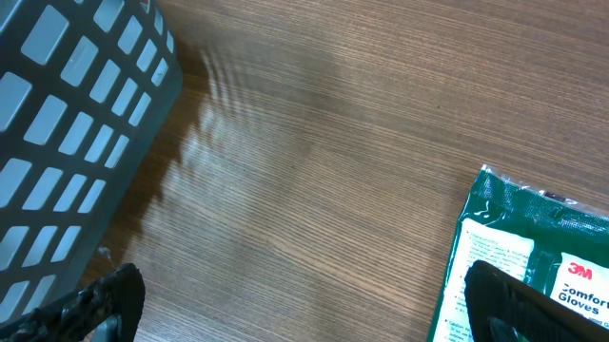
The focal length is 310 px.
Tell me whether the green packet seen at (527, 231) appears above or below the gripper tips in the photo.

above

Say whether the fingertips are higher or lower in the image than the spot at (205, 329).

higher

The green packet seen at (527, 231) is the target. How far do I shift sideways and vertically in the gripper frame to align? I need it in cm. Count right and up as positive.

17.0, -7.2

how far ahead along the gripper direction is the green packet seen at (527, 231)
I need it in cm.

12.1

